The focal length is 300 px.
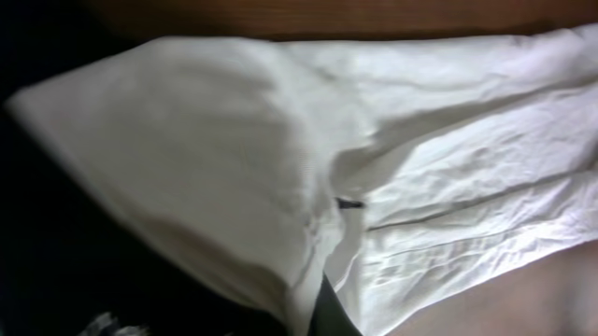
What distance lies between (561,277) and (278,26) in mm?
485

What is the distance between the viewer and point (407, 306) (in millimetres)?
249

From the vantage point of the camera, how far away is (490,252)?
11.26 inches

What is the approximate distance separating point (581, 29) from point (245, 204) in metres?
0.359

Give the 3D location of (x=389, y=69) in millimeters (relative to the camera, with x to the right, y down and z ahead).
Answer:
(59, -65, 199)

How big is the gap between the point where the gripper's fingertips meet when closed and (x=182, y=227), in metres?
0.076

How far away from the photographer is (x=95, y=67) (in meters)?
0.130

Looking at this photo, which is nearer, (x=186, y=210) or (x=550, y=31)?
(x=186, y=210)

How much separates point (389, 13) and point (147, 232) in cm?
18.9

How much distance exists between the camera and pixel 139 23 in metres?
0.134

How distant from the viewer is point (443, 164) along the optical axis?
24.4cm

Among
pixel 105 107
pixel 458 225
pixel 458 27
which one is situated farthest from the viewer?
pixel 458 225

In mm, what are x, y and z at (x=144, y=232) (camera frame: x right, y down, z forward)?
(-75, 31, 145)

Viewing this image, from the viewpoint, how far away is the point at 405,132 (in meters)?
0.223

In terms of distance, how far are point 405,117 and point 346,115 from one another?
0.173 feet

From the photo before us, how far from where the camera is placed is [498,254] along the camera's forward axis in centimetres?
29.6

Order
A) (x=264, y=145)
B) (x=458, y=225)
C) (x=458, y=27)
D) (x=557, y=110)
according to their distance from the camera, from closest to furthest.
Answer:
1. (x=264, y=145)
2. (x=458, y=27)
3. (x=458, y=225)
4. (x=557, y=110)

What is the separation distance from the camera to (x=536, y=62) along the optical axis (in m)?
0.262

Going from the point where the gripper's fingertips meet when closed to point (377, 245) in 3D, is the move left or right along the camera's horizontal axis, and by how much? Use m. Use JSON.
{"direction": "right", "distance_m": 0.058}

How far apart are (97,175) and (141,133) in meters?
0.027

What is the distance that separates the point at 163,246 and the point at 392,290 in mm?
179

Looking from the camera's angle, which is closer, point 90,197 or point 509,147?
point 90,197

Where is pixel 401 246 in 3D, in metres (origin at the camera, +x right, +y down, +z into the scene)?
(0.078, 0.061, 0.234)

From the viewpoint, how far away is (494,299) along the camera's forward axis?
33.2 cm

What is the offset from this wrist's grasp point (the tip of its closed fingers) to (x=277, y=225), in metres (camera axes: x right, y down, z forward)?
(-0.011, -0.004, 0.065)

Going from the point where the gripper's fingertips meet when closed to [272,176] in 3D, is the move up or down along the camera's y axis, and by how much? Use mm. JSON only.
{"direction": "up", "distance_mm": 29}

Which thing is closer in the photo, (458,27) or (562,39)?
(458,27)
